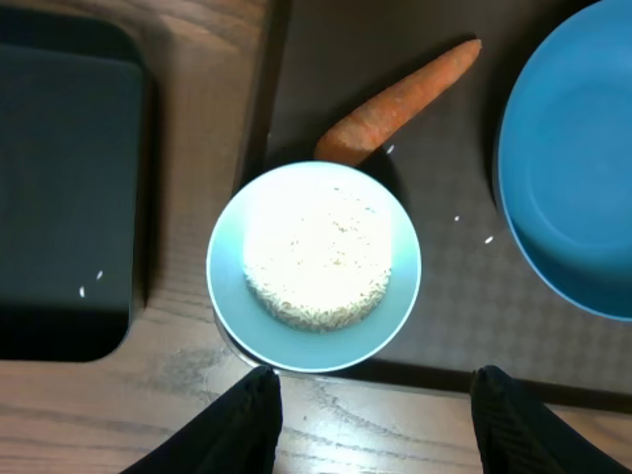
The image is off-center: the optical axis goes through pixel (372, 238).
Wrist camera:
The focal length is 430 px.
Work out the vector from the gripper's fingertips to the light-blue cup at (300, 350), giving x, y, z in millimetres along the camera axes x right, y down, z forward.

(-43, 35, 164)

